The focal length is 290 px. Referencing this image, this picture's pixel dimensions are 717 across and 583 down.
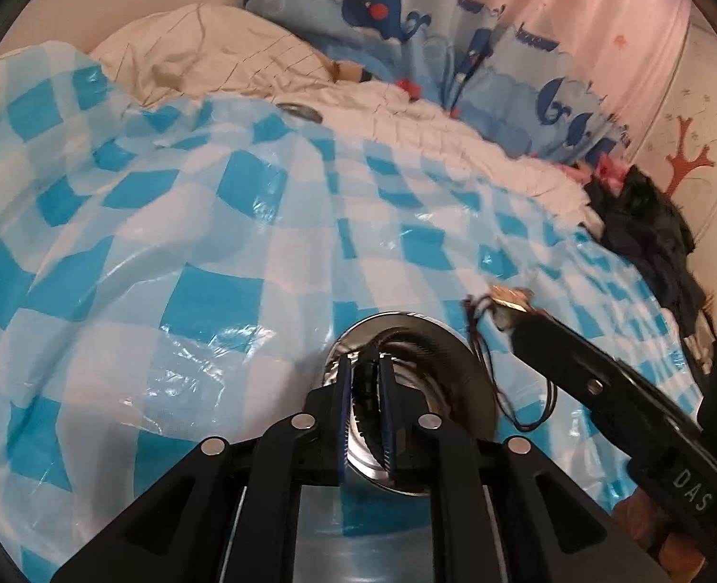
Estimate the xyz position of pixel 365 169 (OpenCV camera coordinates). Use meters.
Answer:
(0.010, -0.179, 0.407)

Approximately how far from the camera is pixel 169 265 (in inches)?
6.08

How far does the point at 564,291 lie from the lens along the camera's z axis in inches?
11.79

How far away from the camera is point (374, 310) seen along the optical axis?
218mm

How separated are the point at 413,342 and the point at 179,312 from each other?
0.136 metres

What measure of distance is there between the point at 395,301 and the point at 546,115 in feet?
3.485

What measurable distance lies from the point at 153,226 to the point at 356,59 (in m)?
0.899

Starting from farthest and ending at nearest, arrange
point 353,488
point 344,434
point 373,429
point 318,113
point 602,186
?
point 602,186, point 318,113, point 353,488, point 373,429, point 344,434

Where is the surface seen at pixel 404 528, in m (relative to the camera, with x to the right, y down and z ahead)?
(0.024, 0.128, 0.119)

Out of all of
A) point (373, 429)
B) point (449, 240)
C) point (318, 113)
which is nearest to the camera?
point (373, 429)

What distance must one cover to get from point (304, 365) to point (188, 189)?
0.142 meters

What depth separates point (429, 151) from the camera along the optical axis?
0.575m

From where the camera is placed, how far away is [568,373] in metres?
0.079

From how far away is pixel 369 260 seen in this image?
0.850ft

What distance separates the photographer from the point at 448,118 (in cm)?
78.8

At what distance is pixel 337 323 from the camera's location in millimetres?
195

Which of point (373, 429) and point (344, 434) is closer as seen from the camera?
point (344, 434)

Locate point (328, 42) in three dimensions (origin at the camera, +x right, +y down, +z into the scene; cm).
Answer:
(-9.4, -77.0, 66.3)

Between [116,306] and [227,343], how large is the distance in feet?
0.237

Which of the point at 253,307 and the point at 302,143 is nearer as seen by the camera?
the point at 253,307

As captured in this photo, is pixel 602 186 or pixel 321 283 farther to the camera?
pixel 602 186

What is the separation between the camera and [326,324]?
7.53 inches

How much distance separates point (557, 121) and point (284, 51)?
981 millimetres
